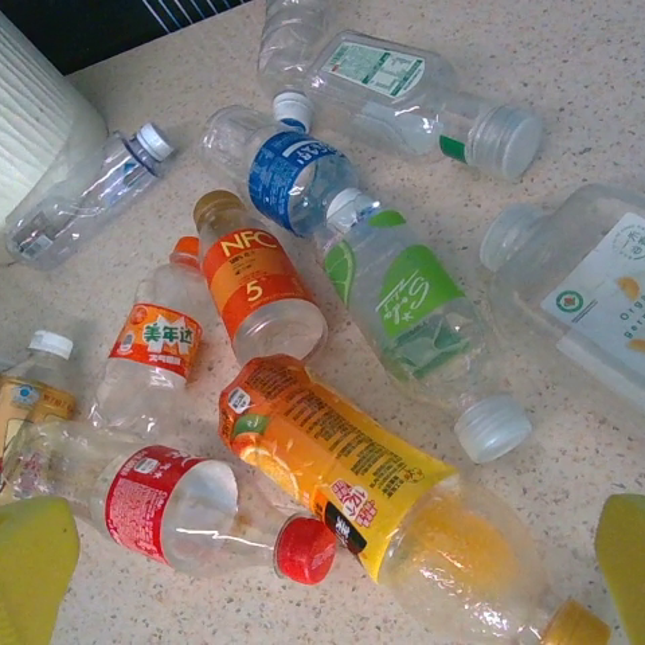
Would shifting the orange juice bottle at (430, 534) a little to the left in the picture bring it closer to the orange-label bottle at (249, 272) there?
yes
Which is horizontally closer to the right edge of the image, the orange-label bottle at (249, 272) or the orange juice bottle at (430, 534)?
the orange juice bottle
If the items were numbered upward starting from the bottom of the picture, which of the orange juice bottle at (430, 534) or the orange-label bottle at (249, 272) gets the smaller number?
the orange juice bottle
Which direction should the orange juice bottle at (430, 534) be pushed, away from the camera or toward the camera, so it ends up the same distance from the lens as the orange-label bottle at (249, 272)?
away from the camera
When a scanner sweeps this picture from top to bottom, does it reach the orange juice bottle at (430, 534) later than the orange-label bottle at (249, 272)?
yes
Suppose we store range-from-camera for the orange juice bottle at (430, 534) and the orange-label bottle at (249, 272). Which gets the minimum of the two ranges, the orange juice bottle at (430, 534) or the orange-label bottle at (249, 272)?
the orange juice bottle
